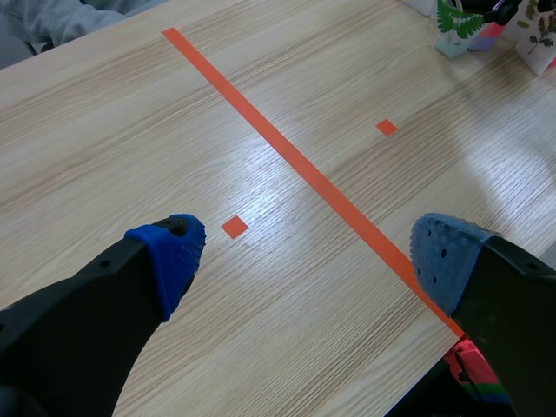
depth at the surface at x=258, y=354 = 0.286 meters
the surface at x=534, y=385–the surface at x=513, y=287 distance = 0.022 meters
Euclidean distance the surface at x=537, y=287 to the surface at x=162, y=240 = 0.093 meters
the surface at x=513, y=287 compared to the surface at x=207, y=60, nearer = The surface at x=513, y=287
